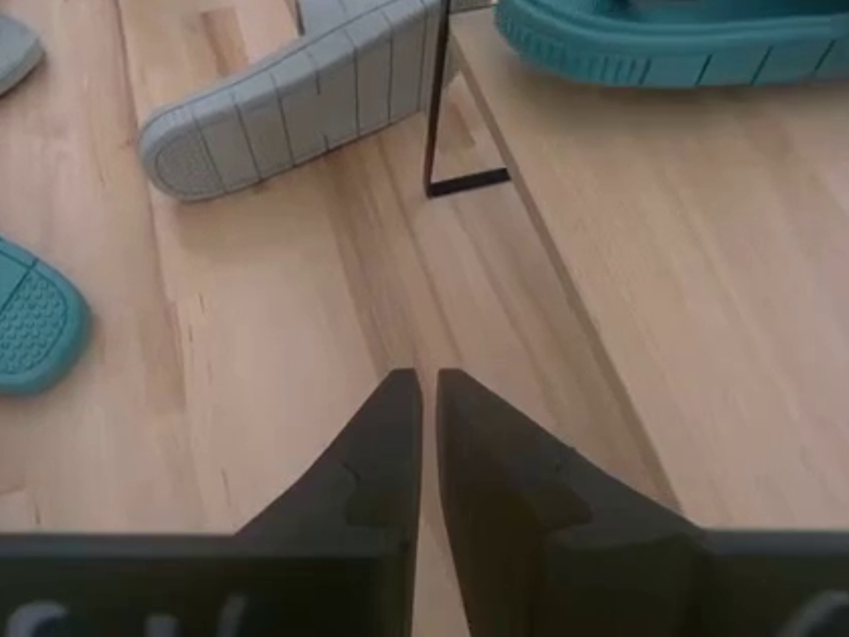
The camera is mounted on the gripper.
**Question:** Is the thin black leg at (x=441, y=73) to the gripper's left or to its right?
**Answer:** Right, judging by the image.

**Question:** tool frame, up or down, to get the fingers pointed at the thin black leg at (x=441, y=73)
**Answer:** You'd move up.

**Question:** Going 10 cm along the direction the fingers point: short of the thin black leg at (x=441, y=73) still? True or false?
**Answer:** True.

